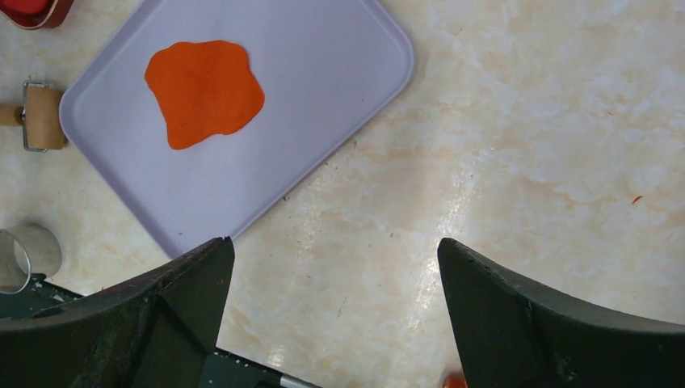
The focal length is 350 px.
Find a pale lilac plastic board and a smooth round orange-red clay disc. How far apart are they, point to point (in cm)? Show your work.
Pale lilac plastic board: pixel (329, 46), depth: about 30.7 cm
Smooth round orange-red clay disc: pixel (203, 84), depth: about 32.8 cm
Difference across the image: about 12.3 cm
Depth difference = 32.8 - 30.7 = 2.1 cm
Distance = sqrt(difference across the image^2 + depth difference^2) = sqrt(12.3^2 + 2.1^2) = 12.5 cm
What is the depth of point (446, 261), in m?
0.137
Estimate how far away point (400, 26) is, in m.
0.294
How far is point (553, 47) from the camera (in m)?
0.280
